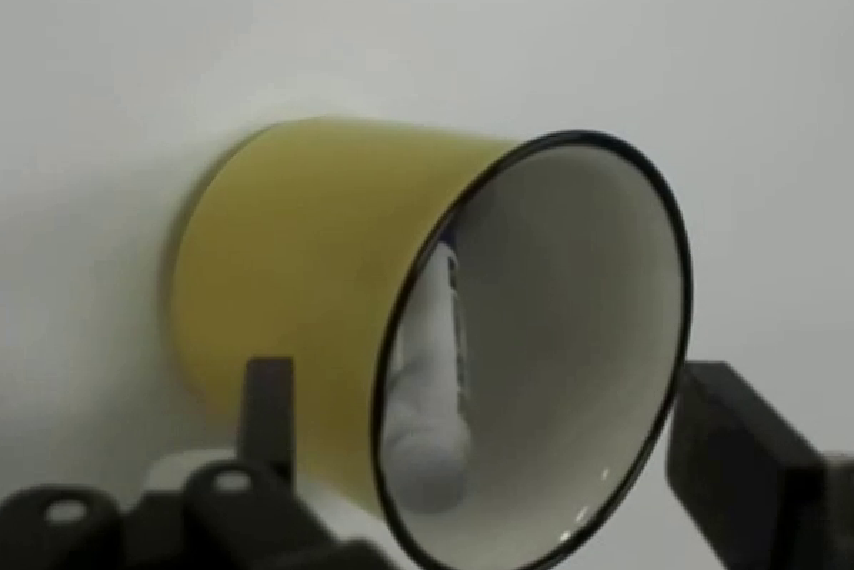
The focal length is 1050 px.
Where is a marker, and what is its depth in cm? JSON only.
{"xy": [429, 380], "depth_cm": 18.0}
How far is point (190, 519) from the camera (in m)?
0.119
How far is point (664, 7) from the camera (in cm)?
34.3
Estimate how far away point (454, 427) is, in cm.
16.7
